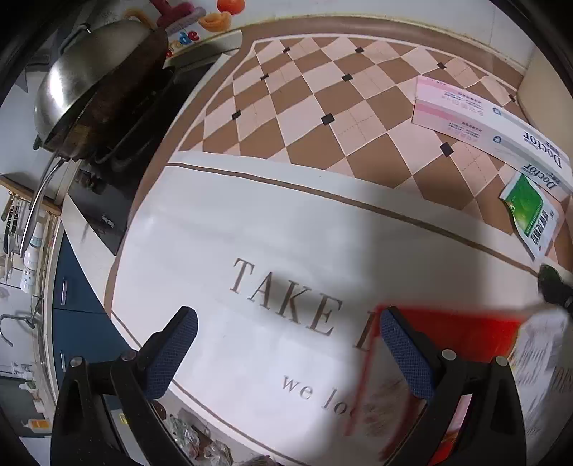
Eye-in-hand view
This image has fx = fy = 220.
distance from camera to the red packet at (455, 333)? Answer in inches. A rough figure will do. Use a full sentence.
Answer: In camera coordinates, the red packet at (455, 333) has a depth of 5 in.
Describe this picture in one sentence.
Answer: Black gripper fingers reach over a white table with a brown checkered pattern and printed words, with a blurry red and white packet and a few other items on or above it and a kitchen-like area off to the left.
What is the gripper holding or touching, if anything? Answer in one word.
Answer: Packet
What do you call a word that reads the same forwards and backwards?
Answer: A palindrome
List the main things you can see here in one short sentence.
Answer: A table with printed lettering, a red and white packet, a pink and white box, a small green and white packet, black gripper fingers and a metal pan.
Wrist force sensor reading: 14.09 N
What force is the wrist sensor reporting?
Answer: 14.09 N
